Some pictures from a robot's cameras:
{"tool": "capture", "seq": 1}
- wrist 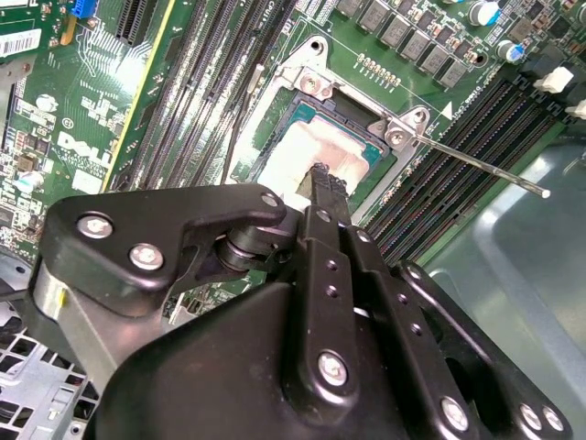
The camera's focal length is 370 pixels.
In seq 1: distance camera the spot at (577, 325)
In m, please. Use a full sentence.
In camera coordinates, the spot at (577, 325) has a depth of 0.132 m.
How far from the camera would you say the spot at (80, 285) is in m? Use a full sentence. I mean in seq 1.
From the look of it, the spot at (80, 285) is 0.066 m from the camera.
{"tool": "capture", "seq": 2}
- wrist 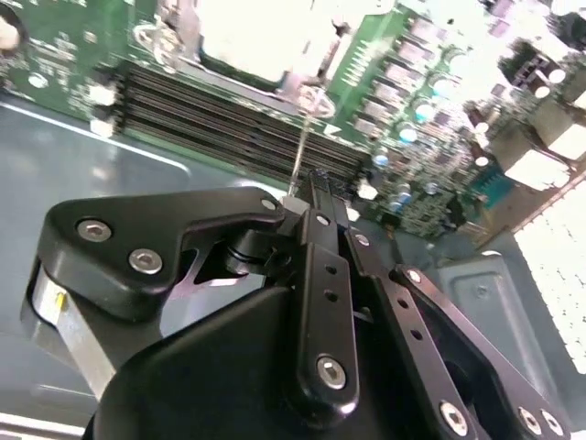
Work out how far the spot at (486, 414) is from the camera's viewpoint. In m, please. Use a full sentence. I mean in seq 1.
The spot at (486, 414) lies at roughly 0.084 m from the camera.
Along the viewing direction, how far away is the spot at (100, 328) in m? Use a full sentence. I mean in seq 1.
The distance between the lens and the spot at (100, 328) is 0.063 m.
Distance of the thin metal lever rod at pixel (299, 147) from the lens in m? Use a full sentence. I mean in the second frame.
The camera sees the thin metal lever rod at pixel (299, 147) at a depth of 0.208 m.
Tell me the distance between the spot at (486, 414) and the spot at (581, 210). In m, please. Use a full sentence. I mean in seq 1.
A straight line from the spot at (486, 414) to the spot at (581, 210) would be 0.112 m long.
